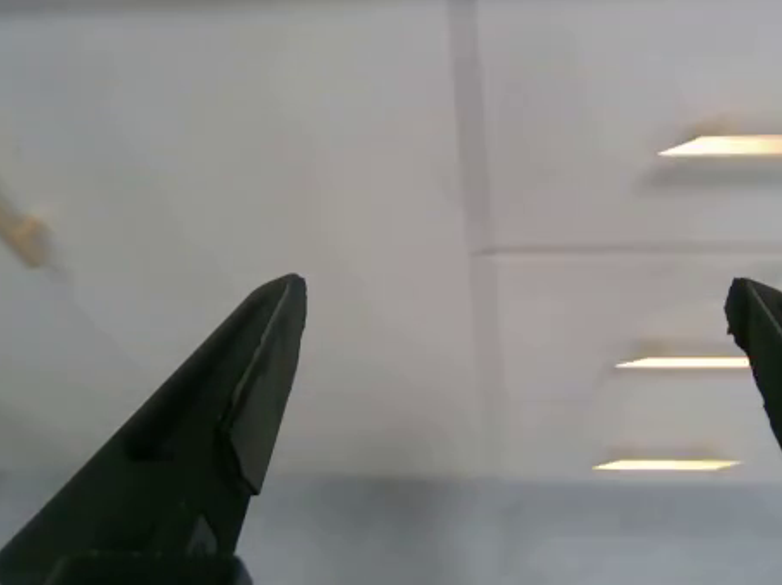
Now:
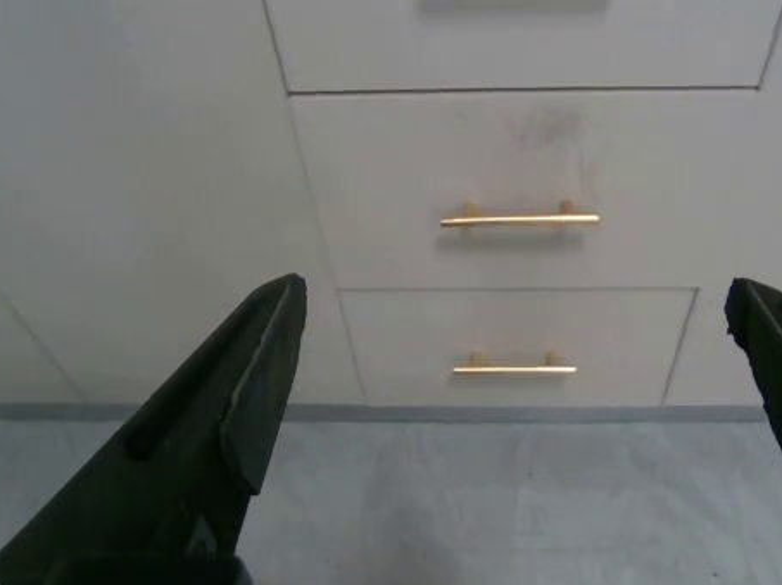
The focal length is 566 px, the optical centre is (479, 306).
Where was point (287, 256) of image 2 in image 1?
[440, 397]
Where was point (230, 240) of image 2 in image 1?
[386, 387]
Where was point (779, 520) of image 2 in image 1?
out of view
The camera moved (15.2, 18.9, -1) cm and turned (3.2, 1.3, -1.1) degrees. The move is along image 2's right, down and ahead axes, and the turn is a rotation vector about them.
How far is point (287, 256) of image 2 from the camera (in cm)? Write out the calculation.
Match in image 1: (440, 397)
Lens distortion: small
Without the rotation = (440, 397) rotated by (-3.2, -1.3, 1.1) degrees = (425, 429)
Parallax in y = 429 − 256 = 173 px
Pixels from centre = 429 − 306 = 123 px
Depth = (focal length × move down − pixels from centre × move ahead) ÷ parallax = (566 × 18.9 − 123 × (-1)) ÷ 173 = (10697.4 − (-123)) ÷ 173 = 10820.4 ÷ 173 = 62.5 cm
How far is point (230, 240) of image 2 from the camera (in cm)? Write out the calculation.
Match in image 1: (386, 387)
Lens distortion: small
Without the rotation = (386, 387) rotated by (-3.2, -1.3, 1.1) degrees = (370, 418)
Parallax in y = 418 − 240 = 178 px
Pixels from centre = 418 − 306 = 112 px
Depth = (focal length × move down − pixels from centre × move ahead) ÷ parallax = (566 × 18.9 − 112 × (-1)) ÷ 178 = (10697.4 − (-112)) ÷ 178 = 10809.4 ÷ 178 = 60.7 cm
